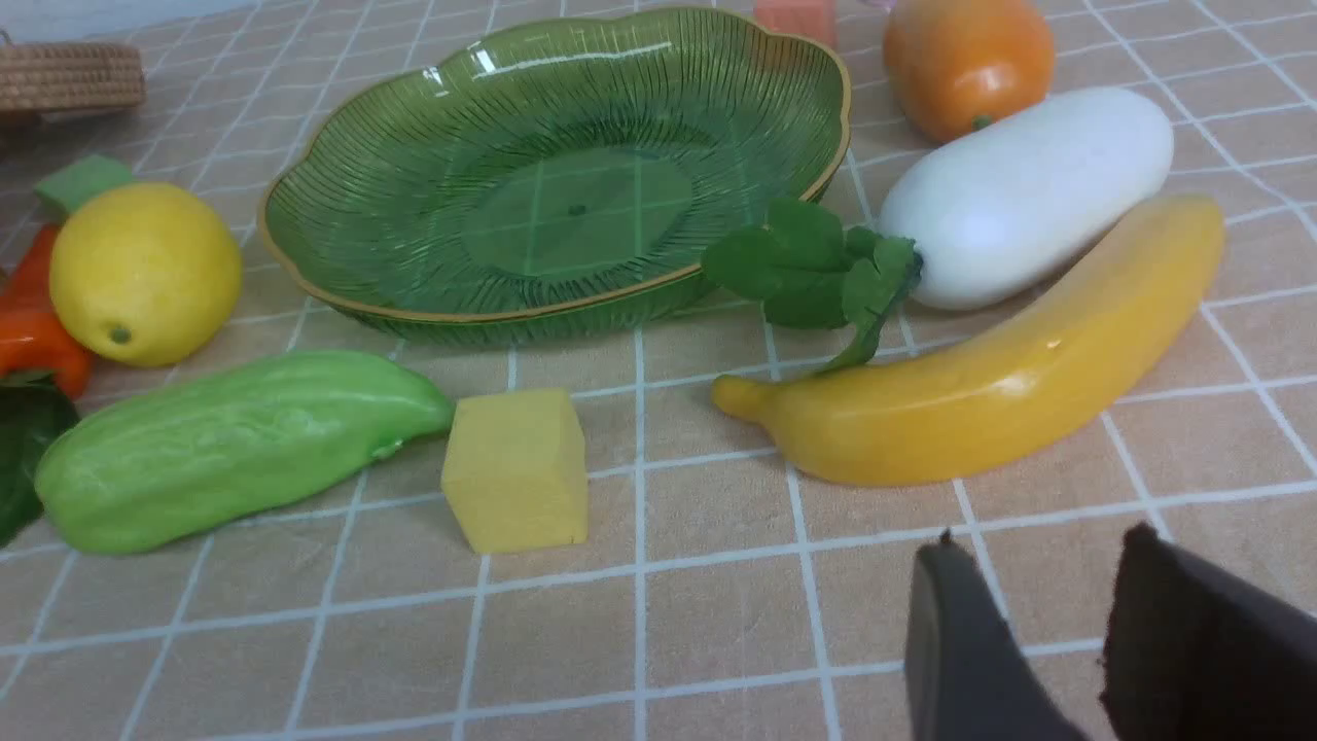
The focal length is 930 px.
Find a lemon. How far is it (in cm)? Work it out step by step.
Location: (144, 258)
Edges: (87, 347), (200, 200)
Apparent span = sqrt((200 - 87)**2 + (347 - 200)**2) = 185 px
Physical span ~ 7.4 cm
Depth = focal length * physical span / apparent span = 930 * 7.4 / 185 = 37.2 cm
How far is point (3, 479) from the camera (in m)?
0.339
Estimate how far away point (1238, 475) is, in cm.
26.5
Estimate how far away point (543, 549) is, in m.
0.287
